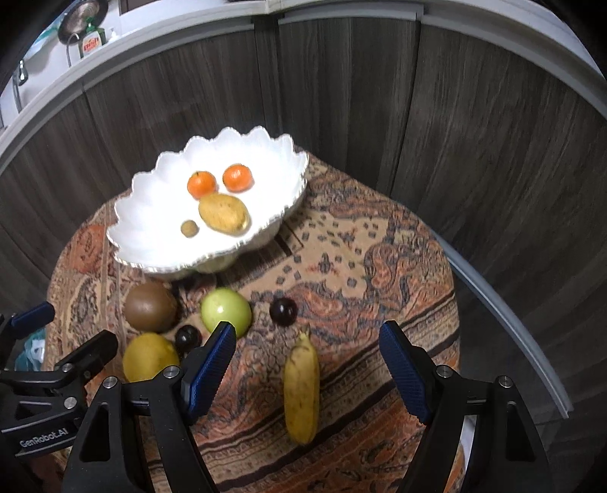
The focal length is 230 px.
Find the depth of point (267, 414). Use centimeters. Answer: around 17 centimeters
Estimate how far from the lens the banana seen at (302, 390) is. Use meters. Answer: around 0.17 meters
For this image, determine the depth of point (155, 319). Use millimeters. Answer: around 195 millimeters
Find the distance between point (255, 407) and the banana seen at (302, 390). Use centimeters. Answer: around 5 centimeters
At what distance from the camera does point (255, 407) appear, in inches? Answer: around 7 inches
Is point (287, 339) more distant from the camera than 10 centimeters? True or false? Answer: true
